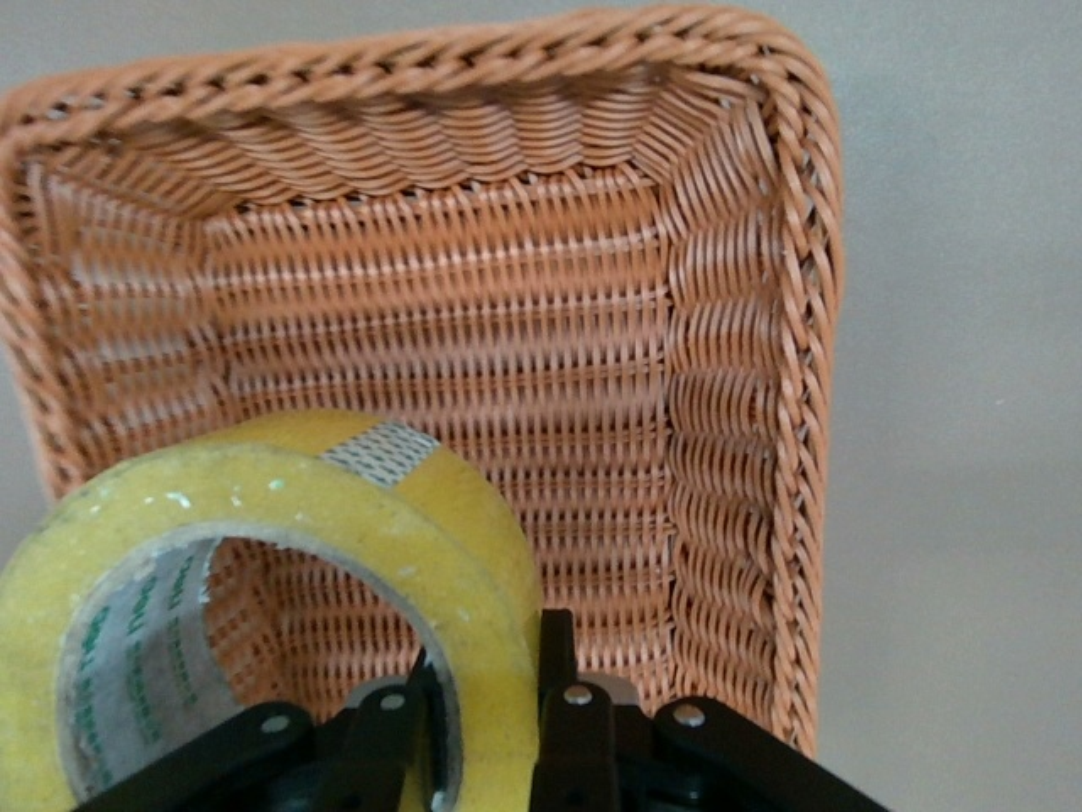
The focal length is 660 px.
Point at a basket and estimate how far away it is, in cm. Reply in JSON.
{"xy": [546, 241], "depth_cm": 23.0}
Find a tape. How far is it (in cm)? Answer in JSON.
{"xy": [110, 675], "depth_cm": 13.3}
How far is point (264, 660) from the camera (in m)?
0.269
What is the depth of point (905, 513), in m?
0.250
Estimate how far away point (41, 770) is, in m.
0.125
